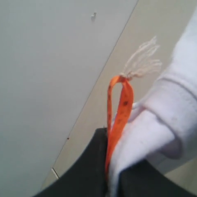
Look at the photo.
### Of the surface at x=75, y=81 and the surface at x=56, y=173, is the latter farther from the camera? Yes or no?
yes

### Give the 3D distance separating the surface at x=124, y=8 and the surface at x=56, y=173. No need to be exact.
around 59 centimeters

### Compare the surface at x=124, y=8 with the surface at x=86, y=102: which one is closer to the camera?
the surface at x=124, y=8

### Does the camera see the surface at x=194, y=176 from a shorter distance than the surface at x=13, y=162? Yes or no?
yes

